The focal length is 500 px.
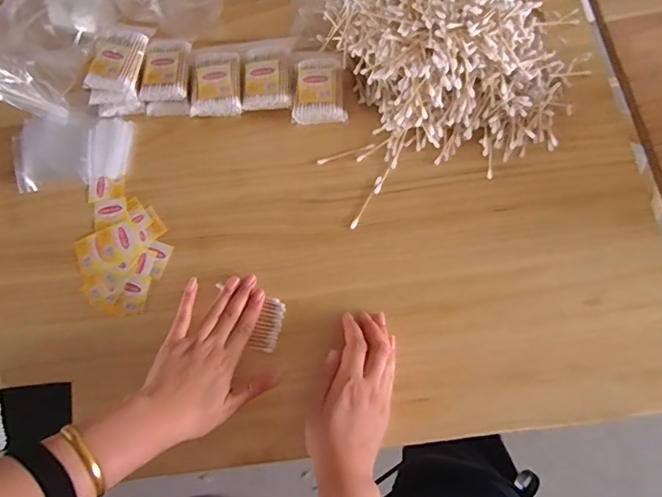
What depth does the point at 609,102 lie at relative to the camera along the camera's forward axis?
622mm

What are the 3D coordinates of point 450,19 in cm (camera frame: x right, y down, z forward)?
(11.6, -22.5, 50.4)

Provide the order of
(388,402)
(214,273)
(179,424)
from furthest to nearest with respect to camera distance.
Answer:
(214,273)
(388,402)
(179,424)

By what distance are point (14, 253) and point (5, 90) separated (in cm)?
20.0

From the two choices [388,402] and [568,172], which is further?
[568,172]

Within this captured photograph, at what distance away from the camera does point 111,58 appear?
1.863 ft

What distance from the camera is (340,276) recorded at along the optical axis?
55.6 centimetres

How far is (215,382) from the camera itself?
1.579ft

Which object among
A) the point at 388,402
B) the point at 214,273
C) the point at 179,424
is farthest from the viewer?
the point at 214,273

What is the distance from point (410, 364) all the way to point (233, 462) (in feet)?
0.683

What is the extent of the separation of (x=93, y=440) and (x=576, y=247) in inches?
20.14

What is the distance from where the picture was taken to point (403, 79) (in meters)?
0.565

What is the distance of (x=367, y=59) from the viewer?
1.902 feet

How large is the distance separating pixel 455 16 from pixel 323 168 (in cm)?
20.7

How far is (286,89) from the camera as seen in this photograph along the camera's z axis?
584 mm

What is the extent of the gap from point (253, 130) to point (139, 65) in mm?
154

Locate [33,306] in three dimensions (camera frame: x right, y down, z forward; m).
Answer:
(-0.336, 0.066, 0.543)

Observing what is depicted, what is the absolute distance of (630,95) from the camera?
0.637 meters

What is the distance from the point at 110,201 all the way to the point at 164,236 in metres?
0.079

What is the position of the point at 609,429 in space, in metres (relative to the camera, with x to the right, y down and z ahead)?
(0.554, 0.363, 1.052)

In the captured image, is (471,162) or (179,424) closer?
(179,424)

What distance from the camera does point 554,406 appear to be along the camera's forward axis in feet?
1.699
